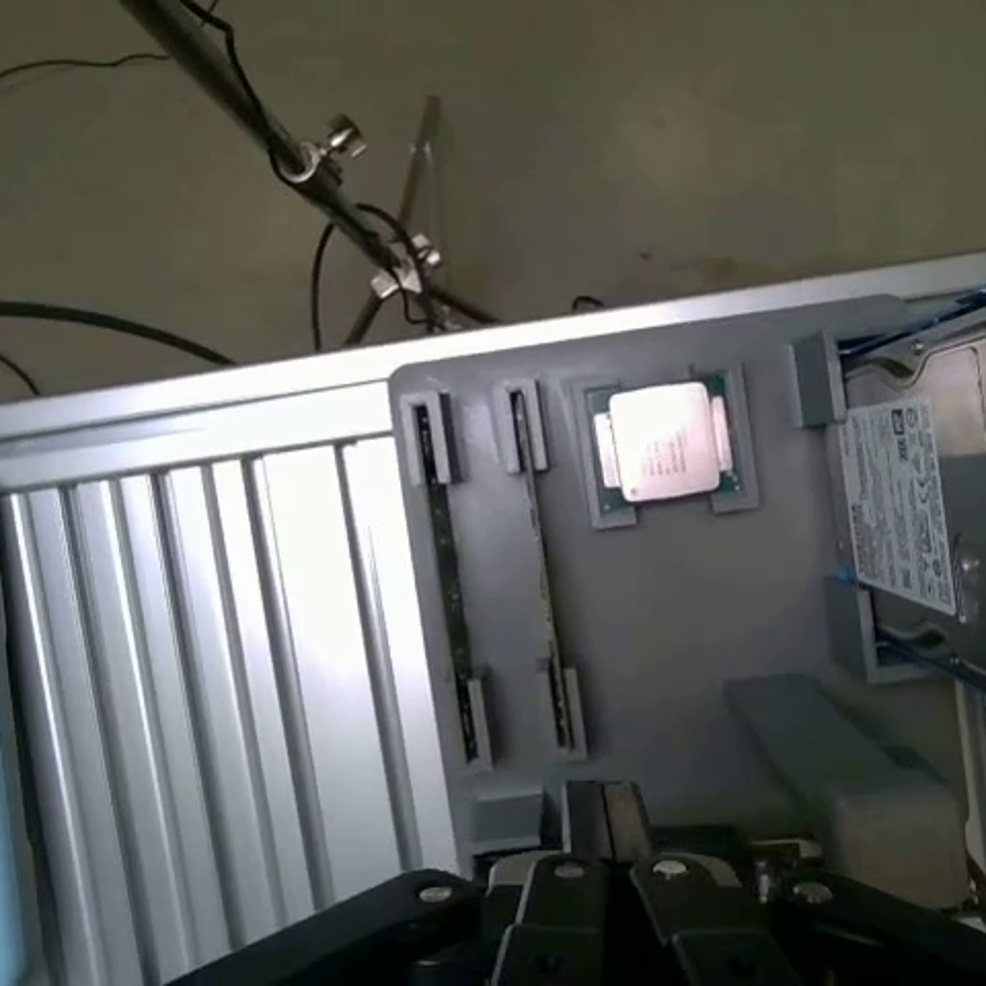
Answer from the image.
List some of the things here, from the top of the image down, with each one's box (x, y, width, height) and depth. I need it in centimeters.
1. gray plastic tray: [390, 298, 573, 552], 32.1 cm
2. gray plastic block: [789, 331, 57, 96], 29.2 cm
3. gray plastic block: [824, 577, 104, 107], 29.3 cm
4. gray plastic block: [725, 674, 243, 234], 18.5 cm
5. gray plastic block: [470, 789, 74, 66], 30.5 cm

